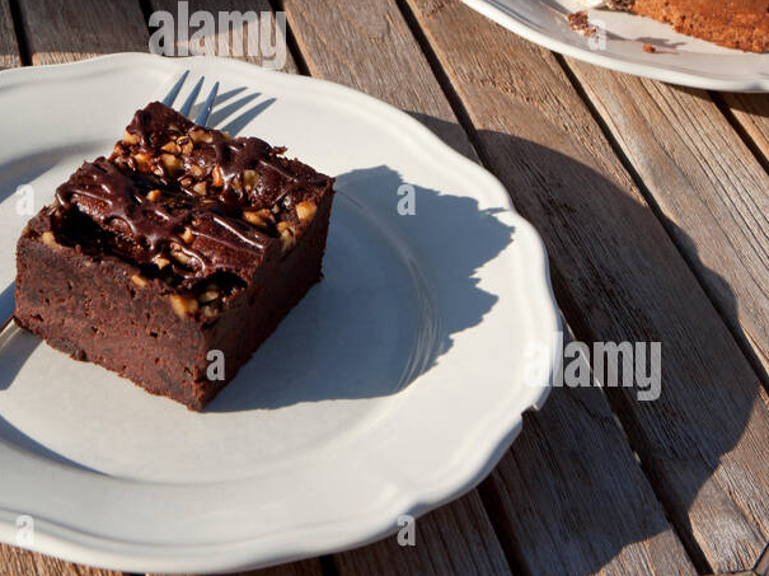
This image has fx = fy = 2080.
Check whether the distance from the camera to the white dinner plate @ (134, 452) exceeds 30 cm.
Yes
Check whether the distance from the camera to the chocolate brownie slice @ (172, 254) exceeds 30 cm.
Yes
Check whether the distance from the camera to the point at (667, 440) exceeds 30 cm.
Yes
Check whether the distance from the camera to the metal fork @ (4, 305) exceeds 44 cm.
Yes
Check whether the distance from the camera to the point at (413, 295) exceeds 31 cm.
Yes
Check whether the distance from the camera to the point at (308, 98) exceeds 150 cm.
No
